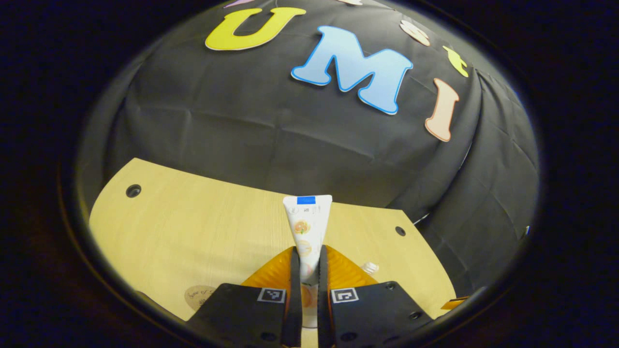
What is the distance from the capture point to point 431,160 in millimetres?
588

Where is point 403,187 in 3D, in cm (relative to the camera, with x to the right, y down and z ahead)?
(44.7, 6.0, 64.6)

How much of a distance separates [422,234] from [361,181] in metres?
0.682

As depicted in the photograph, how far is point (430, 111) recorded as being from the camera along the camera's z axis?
1.561 ft

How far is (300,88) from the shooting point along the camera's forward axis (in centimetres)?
43.0

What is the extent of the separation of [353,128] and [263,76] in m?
0.375

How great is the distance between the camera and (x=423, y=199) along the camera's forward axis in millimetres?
707

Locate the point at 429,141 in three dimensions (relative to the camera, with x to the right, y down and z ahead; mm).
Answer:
(554, -184, 541)

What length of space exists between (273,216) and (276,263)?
1.031 ft

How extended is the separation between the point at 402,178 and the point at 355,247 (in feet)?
1.432

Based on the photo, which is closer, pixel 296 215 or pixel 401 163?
pixel 296 215

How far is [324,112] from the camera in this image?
1.555 ft

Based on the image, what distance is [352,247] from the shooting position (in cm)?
38.4

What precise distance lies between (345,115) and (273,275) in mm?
528

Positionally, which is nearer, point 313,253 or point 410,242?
point 313,253

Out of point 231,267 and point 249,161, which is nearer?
point 231,267

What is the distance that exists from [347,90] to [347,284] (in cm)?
56.0

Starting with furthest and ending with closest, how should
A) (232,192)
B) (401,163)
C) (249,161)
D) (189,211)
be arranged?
(401,163) → (249,161) → (232,192) → (189,211)

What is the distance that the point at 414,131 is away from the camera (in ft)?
1.703

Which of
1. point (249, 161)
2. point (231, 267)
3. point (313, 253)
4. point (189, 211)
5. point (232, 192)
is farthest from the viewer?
point (249, 161)

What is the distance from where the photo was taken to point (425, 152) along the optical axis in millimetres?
567

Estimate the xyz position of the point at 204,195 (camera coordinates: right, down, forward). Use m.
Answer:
(-0.295, 0.062, 0.358)

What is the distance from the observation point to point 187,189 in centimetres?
34.5
